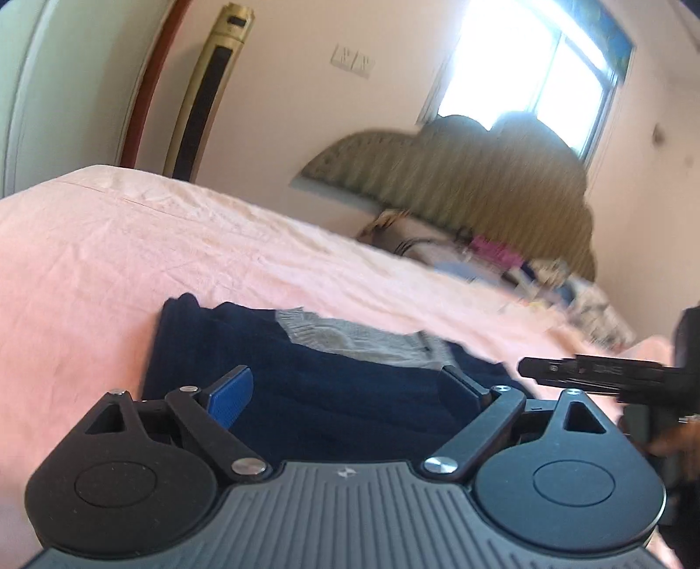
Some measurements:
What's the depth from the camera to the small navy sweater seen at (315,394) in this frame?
0.208 metres or so.

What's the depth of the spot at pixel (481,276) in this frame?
0.973 metres or so.

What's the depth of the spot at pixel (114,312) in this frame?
0.202 metres or so.

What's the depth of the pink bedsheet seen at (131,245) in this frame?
0.286 metres or so.

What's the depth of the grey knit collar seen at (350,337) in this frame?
0.310 metres or so.

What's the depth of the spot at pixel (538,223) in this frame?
1.477 metres or so.

